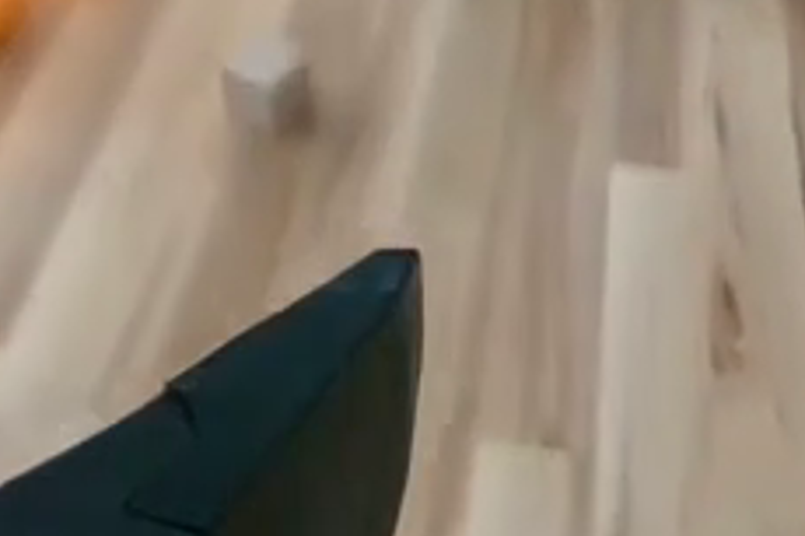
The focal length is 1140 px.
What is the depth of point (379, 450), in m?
0.090
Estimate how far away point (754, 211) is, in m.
0.509
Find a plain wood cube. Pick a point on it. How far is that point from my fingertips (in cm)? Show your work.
Where the fingertips would meet: at (675, 310), depth ≈ 11.0 cm
Plain wood cube: at (271, 85), depth ≈ 49.3 cm
Ahead = object depth - fingertip depth = 49.3 - 11.0 = 38.3 cm
Right of the fingertips ≈ -14.0 cm
Down from the fingertips ≈ -3.0 cm
Straight-line distance = sqrt(ahead^2 + right^2 + down^2) = sqrt(38.3^2 + (-14.0)^2 + (-3.0)^2) = 40.9 cm
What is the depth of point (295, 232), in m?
0.475
